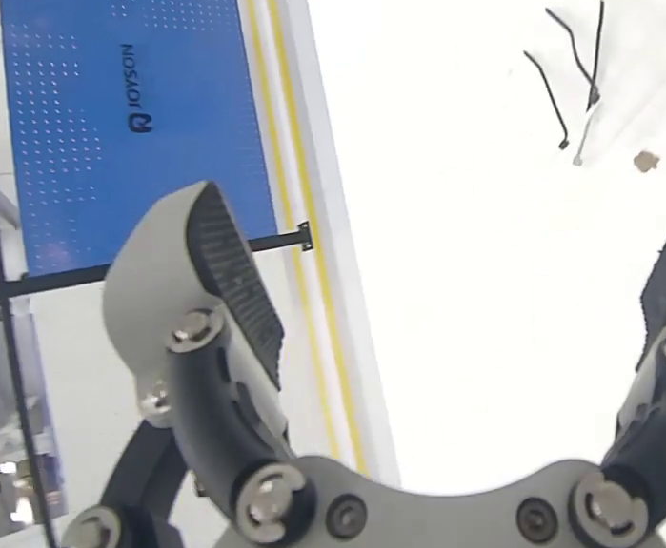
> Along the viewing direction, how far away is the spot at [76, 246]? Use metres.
1.817 metres.
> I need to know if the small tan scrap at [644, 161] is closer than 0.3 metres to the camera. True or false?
True
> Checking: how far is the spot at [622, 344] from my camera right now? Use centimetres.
Looks like 24.6 centimetres.
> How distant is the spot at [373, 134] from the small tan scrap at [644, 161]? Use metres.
approx 0.272 metres
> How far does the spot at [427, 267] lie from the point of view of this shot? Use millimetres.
It's 397 millimetres away.
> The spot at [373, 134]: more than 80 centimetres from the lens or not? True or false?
False
